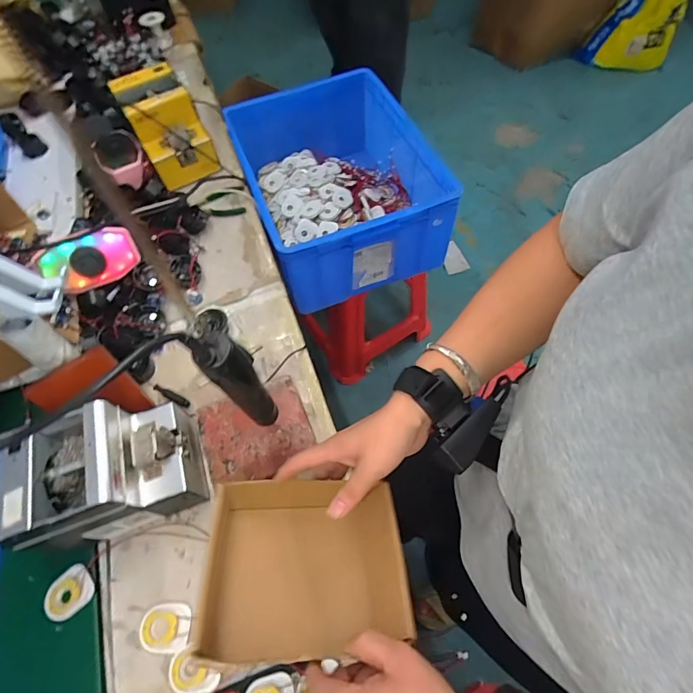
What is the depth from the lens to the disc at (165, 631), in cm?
49.3
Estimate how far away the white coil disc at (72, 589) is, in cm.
52.3
